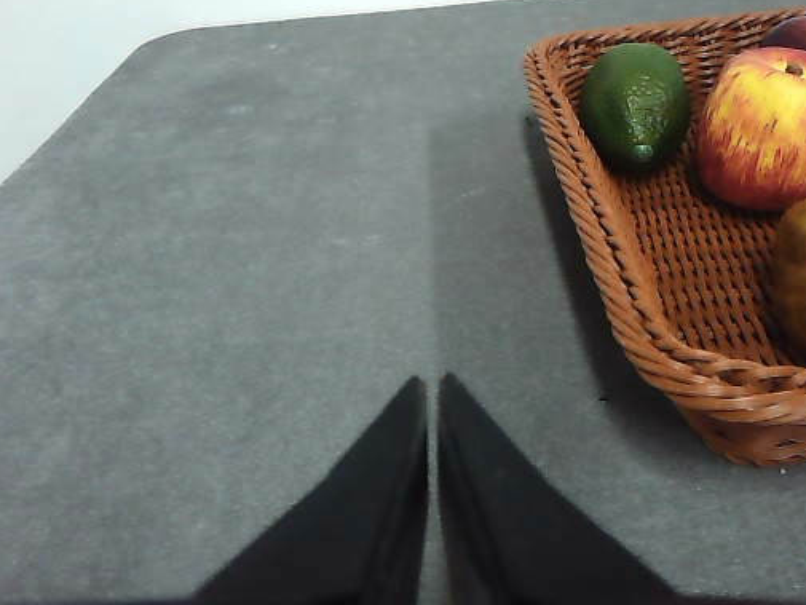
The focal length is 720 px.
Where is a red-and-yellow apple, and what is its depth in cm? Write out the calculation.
Pixel: (784, 114)
Opposite edges: (764, 210), (799, 49)
Size in pixels = sqrt((799 - 764)**2 + (210 - 49)**2) = 165 px
Real size ~ 7.5 cm
Distance = focal length * real size / size in pixels = 720 * 7.5 / 165 = 32.7 cm
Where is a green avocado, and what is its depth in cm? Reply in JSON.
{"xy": [636, 106], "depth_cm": 35.6}
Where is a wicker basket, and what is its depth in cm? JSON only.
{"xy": [679, 260], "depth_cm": 31.9}
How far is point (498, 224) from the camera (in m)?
0.376
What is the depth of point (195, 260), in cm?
37.0
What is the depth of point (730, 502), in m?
0.232
